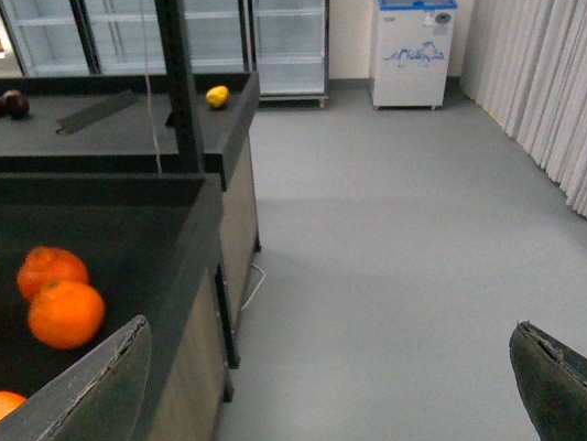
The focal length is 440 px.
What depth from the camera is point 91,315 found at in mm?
606

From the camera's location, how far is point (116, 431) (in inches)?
3.24

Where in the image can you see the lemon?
(216, 97)

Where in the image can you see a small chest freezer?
[413,45]

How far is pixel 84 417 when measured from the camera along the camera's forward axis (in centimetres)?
7.2

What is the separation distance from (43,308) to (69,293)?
37 millimetres

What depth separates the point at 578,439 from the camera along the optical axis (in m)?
0.078

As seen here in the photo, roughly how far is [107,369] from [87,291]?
0.611 meters

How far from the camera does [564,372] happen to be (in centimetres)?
8.1

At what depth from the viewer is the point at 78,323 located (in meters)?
0.590

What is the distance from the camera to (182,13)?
0.799m

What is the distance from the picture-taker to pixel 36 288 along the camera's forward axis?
2.126 feet

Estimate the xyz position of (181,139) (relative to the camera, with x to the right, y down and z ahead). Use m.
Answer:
(-0.227, -0.163, 0.893)

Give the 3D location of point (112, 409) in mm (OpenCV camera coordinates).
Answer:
(-34, 36, 81)

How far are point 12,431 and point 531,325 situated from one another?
9.9 cm
